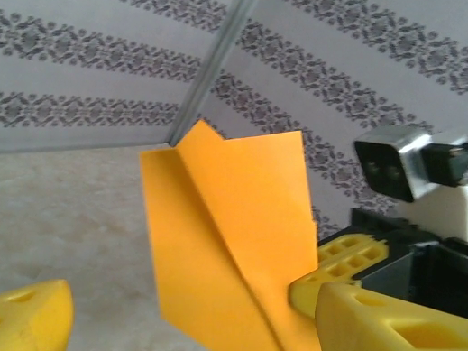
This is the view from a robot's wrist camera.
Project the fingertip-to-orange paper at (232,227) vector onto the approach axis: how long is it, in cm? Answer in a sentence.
Looking down the gripper's axis, the fingertips are behind the orange paper at (232,227) by 9.4 centimeters.

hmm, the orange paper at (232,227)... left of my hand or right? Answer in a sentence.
To reach the orange paper at (232,227), the hand has to go right.

